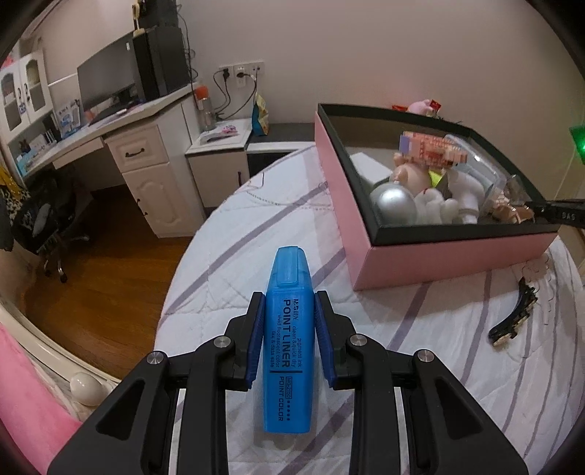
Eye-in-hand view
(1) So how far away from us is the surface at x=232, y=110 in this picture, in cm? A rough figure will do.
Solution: 111 centimeters.
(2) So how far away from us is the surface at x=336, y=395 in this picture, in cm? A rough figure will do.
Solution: 10 centimeters.
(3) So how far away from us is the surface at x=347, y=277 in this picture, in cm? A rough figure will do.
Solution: 15 centimeters.
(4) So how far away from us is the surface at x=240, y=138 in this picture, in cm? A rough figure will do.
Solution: 97 centimeters.
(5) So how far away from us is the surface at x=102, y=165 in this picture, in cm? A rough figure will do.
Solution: 136 centimeters.
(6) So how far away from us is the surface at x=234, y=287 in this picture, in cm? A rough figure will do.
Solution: 15 centimeters.
